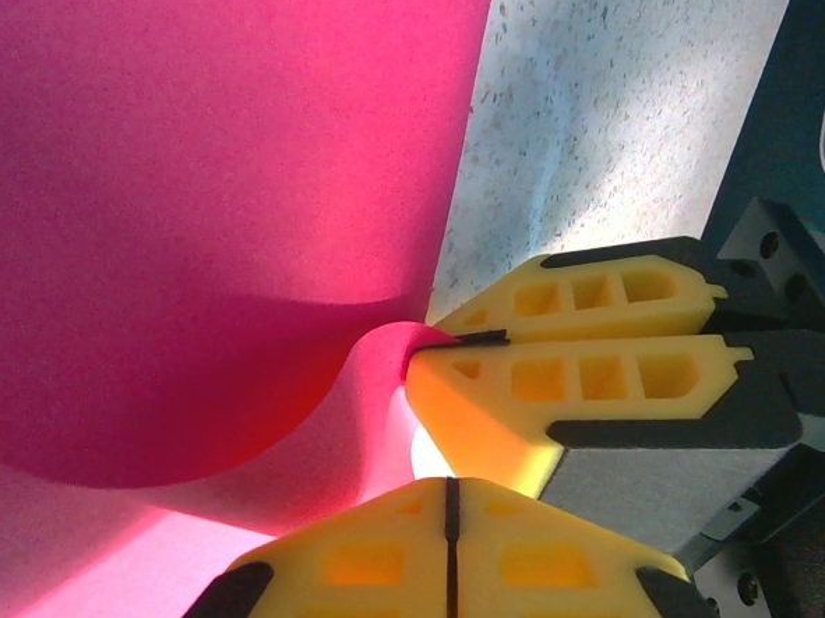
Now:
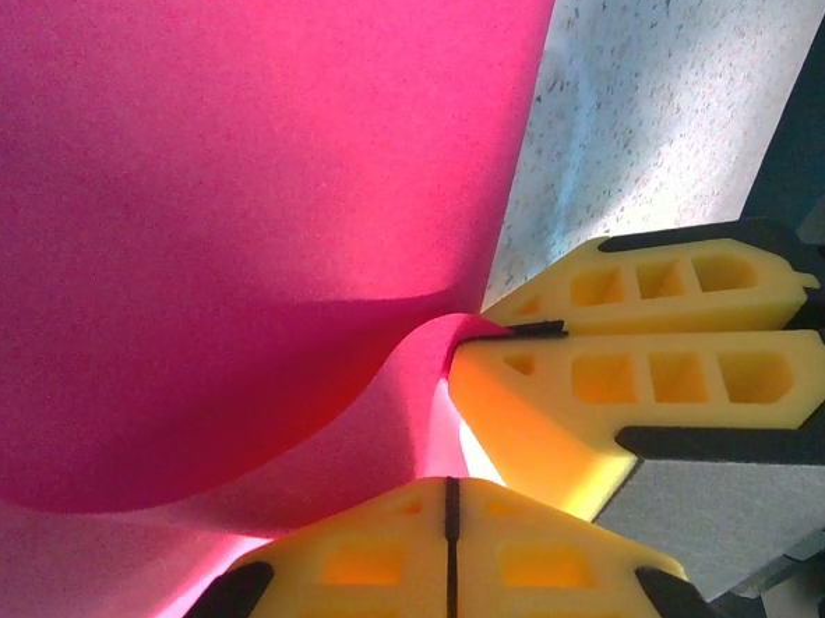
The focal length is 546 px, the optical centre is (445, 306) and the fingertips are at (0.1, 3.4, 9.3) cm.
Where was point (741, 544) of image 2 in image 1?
[662, 524]
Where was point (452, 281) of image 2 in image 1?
[401, 289]
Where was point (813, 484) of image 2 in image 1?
[711, 466]
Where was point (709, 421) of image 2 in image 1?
[627, 415]
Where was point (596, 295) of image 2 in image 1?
[536, 306]
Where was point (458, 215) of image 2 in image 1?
[407, 223]
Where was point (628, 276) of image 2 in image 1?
[565, 290]
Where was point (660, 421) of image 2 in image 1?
[586, 416]
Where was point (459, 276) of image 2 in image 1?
[408, 285]
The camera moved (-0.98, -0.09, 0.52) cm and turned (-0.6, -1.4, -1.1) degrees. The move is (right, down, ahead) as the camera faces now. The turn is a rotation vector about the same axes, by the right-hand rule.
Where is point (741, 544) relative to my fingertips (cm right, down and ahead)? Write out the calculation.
In image 1: (662, 524)
Lens distortion: small
With the camera's turn undone = (662, 524) rotated by (0.6, 1.4, 1.1) degrees = (672, 524)
Parallax in x = 672 - 741 = -69 px
Pixels from centre = 672 - 445 = 227 px
Depth = (focal length * move right - pixels from centre * move ahead) / parallax = (546 * (-0.98) - 227 * 0.52) / (-69) = (-535.08 - 118.04) / (-69) = -653.12 / (-69) = 9.5 cm
Right of the camera = (x - centre x) * depth / focal length = (741 - 445) * 9.5 / 546 = 5.2 cm
Down from the camera = (y - centre y) * depth / focal length = (544 - 306) * 9.5 / 546 = 4.1 cm
From the fingertips = (right, down, depth) - fingertips = (5.2, 4.1, 9.5) - (0.1, 3.4, 9.3) = (5.1, 0.7, 0.2) cm
Would closing now pinch that exact spot? no
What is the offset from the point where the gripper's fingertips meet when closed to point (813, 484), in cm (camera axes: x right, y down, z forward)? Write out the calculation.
In image 1: (711, 466)
Lens distortion: small
With the camera's turn undone = (711, 466) rotated by (0.6, 1.4, 1.1) degrees = (724, 467)
Parallax in x = 724 - 813 = -89 px
Pixels from centre = 724 - 445 = 279 px
Depth = (focal length * move right - pixels from centre * move ahead) / parallax = (546 * (-0.98) - 279 * 0.52) / (-89) = (-535.08 - 145.08) / (-89) = -680.16 / (-89) = 7.6 cm
Right of the camera = (x - centre x) * depth / focal length = (813 - 445) * 7.6 / 546 = 5.1 cm
Down from the camera = (y - centre y) * depth / focal length = (484 - 306) * 7.6 / 546 = 2.5 cm
From the fingertips = (right, down, depth) - fingertips = (5.1, 2.5, 7.6) - (0.1, 3.4, 9.3) = (5.0, -0.9, -1.7) cm
Would closing now pinch that exact spot? no
